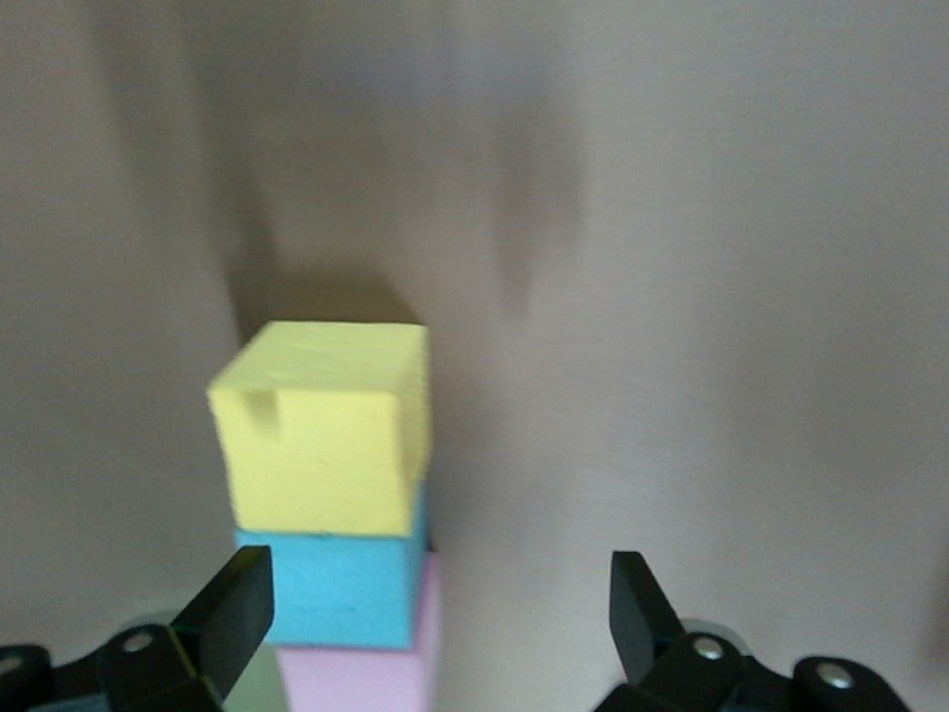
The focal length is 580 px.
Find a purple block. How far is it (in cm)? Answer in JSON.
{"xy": [323, 678], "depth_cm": 23.9}
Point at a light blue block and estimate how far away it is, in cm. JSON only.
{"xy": [344, 589], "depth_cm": 21.7}
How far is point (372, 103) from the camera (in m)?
0.20
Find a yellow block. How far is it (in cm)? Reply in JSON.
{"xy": [321, 411], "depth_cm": 18.2}
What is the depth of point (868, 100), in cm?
18.6
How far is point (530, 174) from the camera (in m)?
0.20
